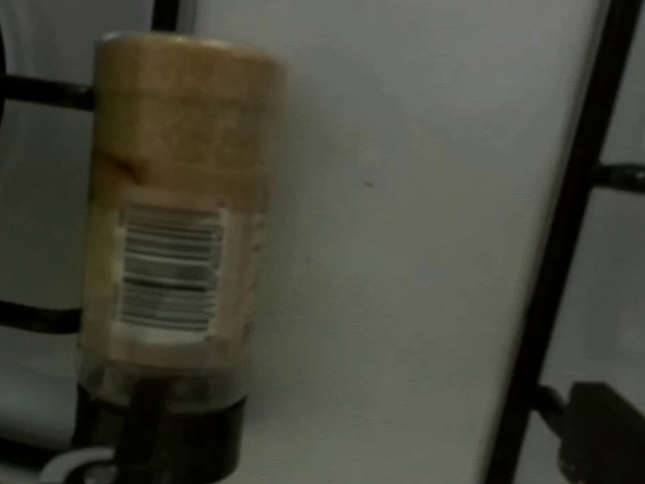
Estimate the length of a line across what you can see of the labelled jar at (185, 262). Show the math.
Physical span ~ 4.2 cm
Endpoints: (85, 251), (255, 271)
Span in the image = sqrt((255 - 85)**2 + (271 - 251)**2) = 171 px
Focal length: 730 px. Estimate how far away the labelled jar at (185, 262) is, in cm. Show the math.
Depth = focal length * physical span / span in the image = 730 * 4.2 / 171 = 17.9 cm
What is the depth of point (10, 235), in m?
0.236
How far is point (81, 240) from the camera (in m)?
0.230
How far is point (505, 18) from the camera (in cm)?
18.2
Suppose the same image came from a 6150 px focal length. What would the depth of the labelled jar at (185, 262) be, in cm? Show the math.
Depth = focal length * physical span / span in the image = 6150 * 4.2 / 171 = 151.1 cm
